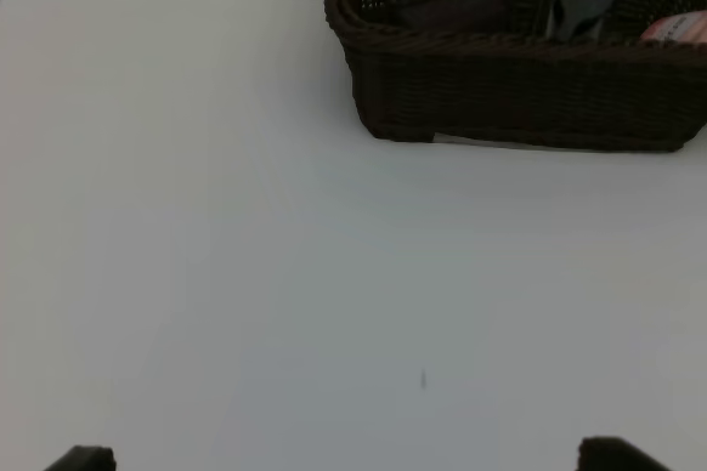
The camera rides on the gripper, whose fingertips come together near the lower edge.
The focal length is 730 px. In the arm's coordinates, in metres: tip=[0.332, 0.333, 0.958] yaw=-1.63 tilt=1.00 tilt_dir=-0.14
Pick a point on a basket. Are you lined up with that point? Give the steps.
Basket: pixel (622, 92)
Where the gripper would land if lowered straight down: below the picture
Gap right in the picture ≈ 0.211 m
Gap up in the picture ≈ 0.321 m
Picture right, in the arm's axes = (cos(yaw), sin(yaw)) = (cos(-1.63), sin(-1.63)) = (-0.059, -0.998)
Picture up, in the arm's axes = (-sin(yaw), cos(yaw)) = (0.998, -0.059)
Move = gap right × picture right + gap up × picture up = 0.211 × (-0.059, -0.998) + 0.321 × (0.998, -0.059) = (0.308, -0.230) m
Goal = tip + move = (0.332, 0.333) + (0.308, -0.230) = (0.640, 0.103) m
Distance to move = √(0.308² + (-0.230)²) = 0.384 m
Lined up (within 0.02 m)? 0.384 ≥ 0.02, so no
